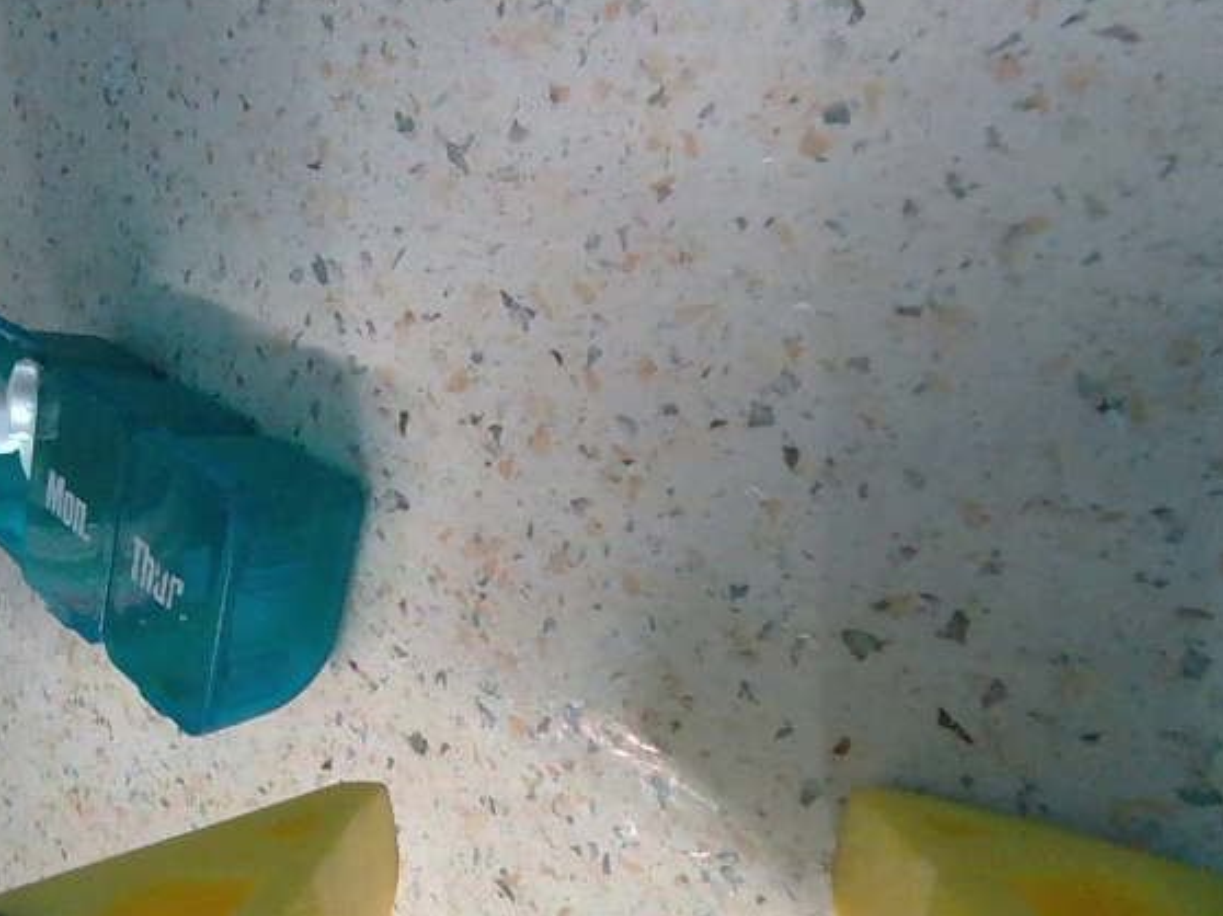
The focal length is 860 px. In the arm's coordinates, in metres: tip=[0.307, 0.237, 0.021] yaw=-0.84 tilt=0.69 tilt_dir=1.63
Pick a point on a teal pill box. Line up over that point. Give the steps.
Teal pill box: pixel (176, 564)
Spot straight below the gripper: (680, 785)
Gap right in the picture ~ -0.068 m
Gap up in the picture ~ 0.025 m
Picture right, in the arm's axes = (cos(yaw), sin(yaw)) = (cos(-0.84), sin(-0.84)) = (0.667, -0.745)
Picture up, in the arm's axes = (-sin(yaw), cos(yaw)) = (0.745, 0.667)
Move = gap right * picture right + gap up * picture up = -0.068 * (0.667, -0.745) + 0.025 * (0.745, 0.667) = (-0.027, 0.067) m
Goal = tip + move = (0.307, 0.237) + (-0.027, 0.067) = (0.280, 0.304) m
Distance to move = sqrt((-0.027)**2 + 0.067**2) = 0.072 m
Lined up before the move (within 0.02 m)? 0.072 >= 0.02, so no
